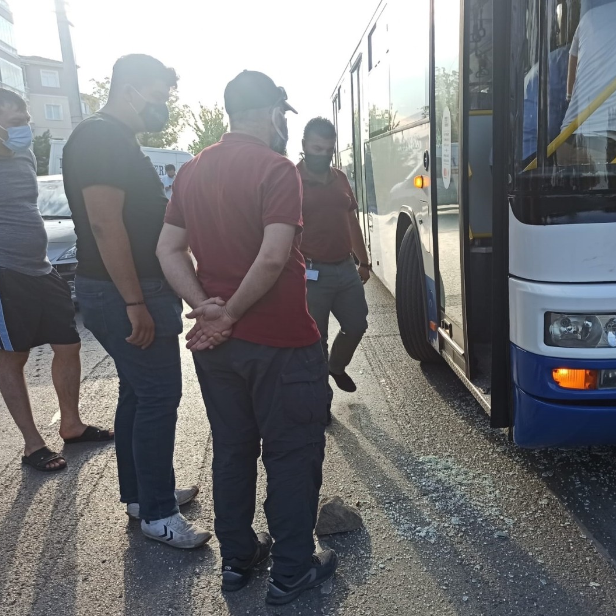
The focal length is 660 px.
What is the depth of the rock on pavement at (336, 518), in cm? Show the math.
Edges: (316, 521), (362, 521)
Actual size ≈ 21.1 cm
Apparent size = 362 − 316 = 46 px
Distance = focal length × actual size / apparent size = 660 × 21.1 / 46 = 302.7 cm
